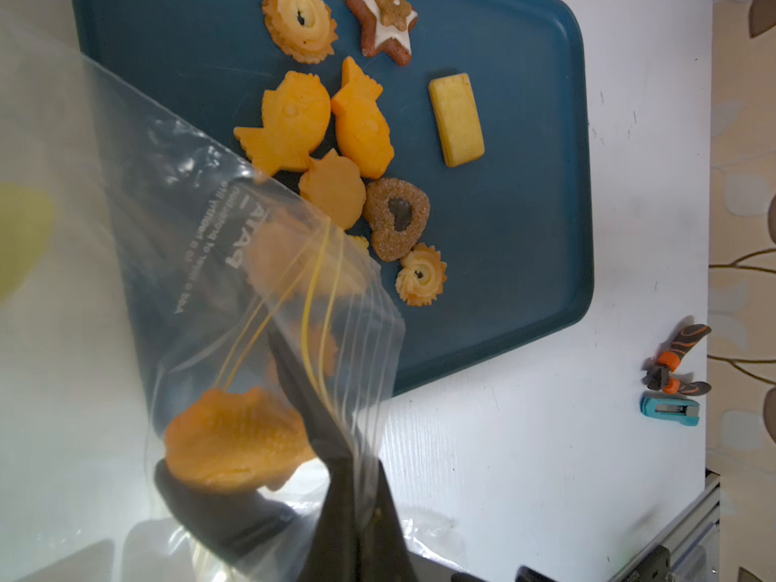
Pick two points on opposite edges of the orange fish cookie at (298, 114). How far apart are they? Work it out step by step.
True span ≈ 5.5 cm
Edges: (255, 167), (323, 85)
Span in pixels = sqrt((323 - 255)^2 + (167 - 85)^2) = 107 px
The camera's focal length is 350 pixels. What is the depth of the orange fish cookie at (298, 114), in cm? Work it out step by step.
Distance from the camera = focal length * true span / span in pixels = 350 * 5.5 / 107 = 18.0 cm
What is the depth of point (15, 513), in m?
0.148
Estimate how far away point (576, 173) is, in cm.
32.7
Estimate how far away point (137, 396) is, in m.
0.164
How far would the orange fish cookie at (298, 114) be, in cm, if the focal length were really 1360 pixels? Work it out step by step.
Distance from the camera = focal length * true span / span in pixels = 1360 * 5.5 / 107 = 69.9 cm
